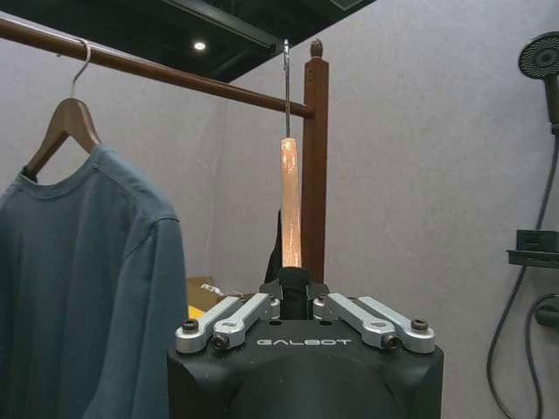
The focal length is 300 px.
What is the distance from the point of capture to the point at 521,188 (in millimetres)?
757

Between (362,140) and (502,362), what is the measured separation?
2.465 feet

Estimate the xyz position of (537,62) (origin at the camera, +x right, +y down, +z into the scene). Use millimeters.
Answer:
(544, -285, 640)

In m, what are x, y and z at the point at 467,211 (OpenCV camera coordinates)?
(0.526, 0.039, 0.841)

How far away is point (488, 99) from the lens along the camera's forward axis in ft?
2.691

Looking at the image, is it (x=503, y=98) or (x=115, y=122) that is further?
(x=115, y=122)

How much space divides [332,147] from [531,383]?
2.842ft

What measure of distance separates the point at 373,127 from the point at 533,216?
0.524 m

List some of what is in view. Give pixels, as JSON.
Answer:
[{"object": "hanger", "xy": [290, 205]}]

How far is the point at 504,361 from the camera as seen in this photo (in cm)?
75.9

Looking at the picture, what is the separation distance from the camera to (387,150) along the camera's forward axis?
40.09 inches

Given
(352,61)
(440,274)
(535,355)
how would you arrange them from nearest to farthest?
(535,355), (440,274), (352,61)

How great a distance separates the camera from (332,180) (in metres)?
1.151

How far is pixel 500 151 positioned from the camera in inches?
31.12

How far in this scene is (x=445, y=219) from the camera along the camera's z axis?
0.880m

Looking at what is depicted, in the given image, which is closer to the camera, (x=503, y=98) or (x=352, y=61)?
(x=503, y=98)

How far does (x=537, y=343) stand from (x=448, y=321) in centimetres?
19.3

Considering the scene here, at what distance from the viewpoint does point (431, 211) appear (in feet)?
2.976
